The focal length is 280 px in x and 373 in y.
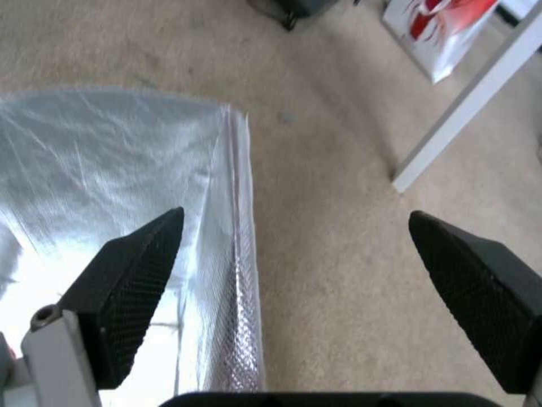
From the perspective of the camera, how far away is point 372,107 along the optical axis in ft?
2.512

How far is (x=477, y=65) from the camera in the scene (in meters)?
1.271

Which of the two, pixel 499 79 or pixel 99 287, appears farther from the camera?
pixel 499 79

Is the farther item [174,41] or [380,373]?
[174,41]

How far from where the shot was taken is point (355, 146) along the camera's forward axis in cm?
65.8

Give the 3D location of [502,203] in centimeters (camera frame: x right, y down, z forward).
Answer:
(68.2, -0.3, 79.7)

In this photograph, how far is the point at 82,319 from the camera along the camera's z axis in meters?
0.065

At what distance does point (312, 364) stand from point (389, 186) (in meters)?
0.393

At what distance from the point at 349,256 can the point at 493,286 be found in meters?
0.426

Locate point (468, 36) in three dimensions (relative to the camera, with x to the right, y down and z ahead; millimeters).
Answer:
(674, -430, 921)

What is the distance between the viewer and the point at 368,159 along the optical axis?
656 mm

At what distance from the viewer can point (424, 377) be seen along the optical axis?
1.424 feet

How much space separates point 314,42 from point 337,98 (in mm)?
180

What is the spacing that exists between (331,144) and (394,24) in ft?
2.222

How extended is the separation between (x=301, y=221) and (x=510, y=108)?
1266 millimetres

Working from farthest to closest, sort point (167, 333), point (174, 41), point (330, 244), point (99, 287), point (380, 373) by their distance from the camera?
1. point (174, 41)
2. point (330, 244)
3. point (380, 373)
4. point (167, 333)
5. point (99, 287)

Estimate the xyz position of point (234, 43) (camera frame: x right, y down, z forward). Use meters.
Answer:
(-0.089, -0.295, 0.666)

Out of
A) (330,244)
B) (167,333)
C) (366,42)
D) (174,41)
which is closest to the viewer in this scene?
(167,333)

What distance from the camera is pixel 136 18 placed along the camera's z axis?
1.895 feet

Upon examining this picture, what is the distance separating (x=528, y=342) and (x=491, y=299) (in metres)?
0.011

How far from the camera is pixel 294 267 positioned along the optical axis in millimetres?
440

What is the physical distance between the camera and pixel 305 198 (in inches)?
20.70

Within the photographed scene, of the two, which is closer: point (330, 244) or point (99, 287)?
point (99, 287)
